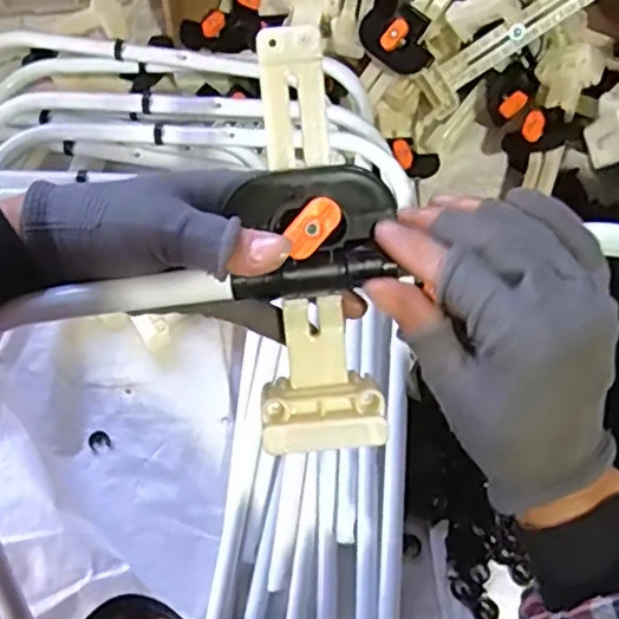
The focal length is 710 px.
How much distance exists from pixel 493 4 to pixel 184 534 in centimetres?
58.2

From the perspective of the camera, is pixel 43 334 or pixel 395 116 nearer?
pixel 43 334

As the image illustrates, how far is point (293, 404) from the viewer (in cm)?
34.7

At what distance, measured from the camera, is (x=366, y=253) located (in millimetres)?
324

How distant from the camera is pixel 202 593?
59.5cm

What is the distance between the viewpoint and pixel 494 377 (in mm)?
287

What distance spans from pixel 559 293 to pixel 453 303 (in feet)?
0.141

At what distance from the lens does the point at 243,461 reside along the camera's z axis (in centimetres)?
60.2

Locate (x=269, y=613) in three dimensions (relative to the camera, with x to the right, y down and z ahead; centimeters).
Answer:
(-3.2, 24.7, 57.5)

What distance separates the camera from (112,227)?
12.01 inches

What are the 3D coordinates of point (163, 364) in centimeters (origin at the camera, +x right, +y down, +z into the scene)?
(-14.2, 5.3, 68.7)

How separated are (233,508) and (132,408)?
0.500 feet

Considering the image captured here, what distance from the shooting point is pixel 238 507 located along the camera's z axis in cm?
59.0

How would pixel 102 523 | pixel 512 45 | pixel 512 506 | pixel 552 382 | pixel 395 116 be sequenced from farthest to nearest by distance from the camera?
pixel 395 116 > pixel 512 45 > pixel 102 523 > pixel 512 506 > pixel 552 382

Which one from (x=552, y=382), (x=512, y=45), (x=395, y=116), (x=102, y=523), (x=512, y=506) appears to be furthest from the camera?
(x=395, y=116)

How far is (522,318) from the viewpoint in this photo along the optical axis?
10.87 inches

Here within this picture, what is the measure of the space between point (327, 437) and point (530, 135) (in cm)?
49.6

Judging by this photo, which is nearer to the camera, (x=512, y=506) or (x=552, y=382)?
(x=552, y=382)

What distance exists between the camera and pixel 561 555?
0.986 ft

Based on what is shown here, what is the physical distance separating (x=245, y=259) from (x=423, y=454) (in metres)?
0.371

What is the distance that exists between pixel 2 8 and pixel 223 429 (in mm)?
619

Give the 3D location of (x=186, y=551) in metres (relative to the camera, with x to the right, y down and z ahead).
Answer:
(-0.108, 0.211, 0.617)

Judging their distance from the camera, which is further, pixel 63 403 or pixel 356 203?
pixel 63 403
